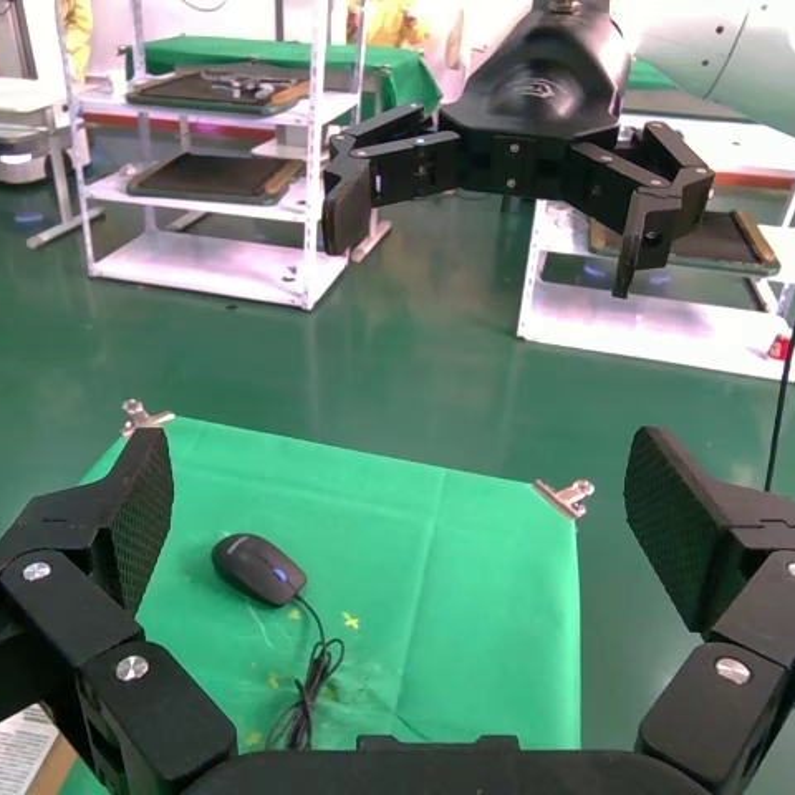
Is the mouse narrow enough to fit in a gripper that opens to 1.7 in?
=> No.
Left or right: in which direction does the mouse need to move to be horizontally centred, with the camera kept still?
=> Right.
